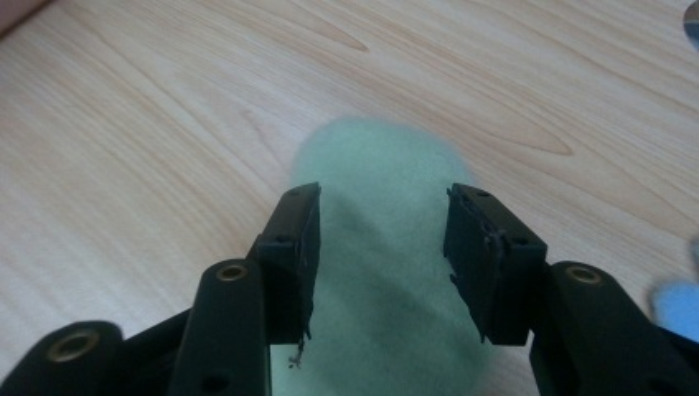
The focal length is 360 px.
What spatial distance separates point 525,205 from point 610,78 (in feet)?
0.254

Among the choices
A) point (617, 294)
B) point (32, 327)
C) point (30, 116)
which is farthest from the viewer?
point (30, 116)

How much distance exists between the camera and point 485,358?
102mm

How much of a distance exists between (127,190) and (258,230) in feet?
0.181

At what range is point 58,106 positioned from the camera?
154mm

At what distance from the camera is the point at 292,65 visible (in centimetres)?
16.1

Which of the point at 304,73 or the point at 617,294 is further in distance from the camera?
the point at 304,73

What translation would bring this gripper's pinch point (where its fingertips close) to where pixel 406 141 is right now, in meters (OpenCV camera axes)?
(0.015, -0.030, 0.034)

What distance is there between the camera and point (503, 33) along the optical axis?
0.550ft

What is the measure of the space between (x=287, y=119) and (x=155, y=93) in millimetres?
60

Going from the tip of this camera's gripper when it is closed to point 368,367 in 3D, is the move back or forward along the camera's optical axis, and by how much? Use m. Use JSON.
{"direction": "back", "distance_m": 0.027}

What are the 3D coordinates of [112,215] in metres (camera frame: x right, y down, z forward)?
(-0.090, 0.007, 0.136)

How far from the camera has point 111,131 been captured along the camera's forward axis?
0.149 m

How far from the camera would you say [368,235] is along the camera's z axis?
10.2 centimetres

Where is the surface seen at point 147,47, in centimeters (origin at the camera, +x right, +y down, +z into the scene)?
(-9.4, -7.0, 16.5)

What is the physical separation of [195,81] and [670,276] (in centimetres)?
20.1

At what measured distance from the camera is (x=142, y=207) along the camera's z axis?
0.450ft

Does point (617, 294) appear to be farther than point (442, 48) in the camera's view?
No

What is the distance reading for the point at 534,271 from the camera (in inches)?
2.72

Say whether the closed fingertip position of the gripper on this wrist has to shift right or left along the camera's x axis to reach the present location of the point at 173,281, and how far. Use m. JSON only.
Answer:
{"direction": "left", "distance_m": 0.071}

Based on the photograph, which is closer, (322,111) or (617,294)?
(617,294)

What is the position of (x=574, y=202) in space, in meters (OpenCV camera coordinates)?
(0.087, 0.002, 0.137)

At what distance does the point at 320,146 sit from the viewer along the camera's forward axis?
14.5 centimetres

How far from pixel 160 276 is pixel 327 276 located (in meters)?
0.066

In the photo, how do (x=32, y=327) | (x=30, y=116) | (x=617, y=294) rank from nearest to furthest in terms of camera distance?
(x=617, y=294) → (x=32, y=327) → (x=30, y=116)

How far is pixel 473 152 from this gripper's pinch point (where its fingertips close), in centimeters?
5.9
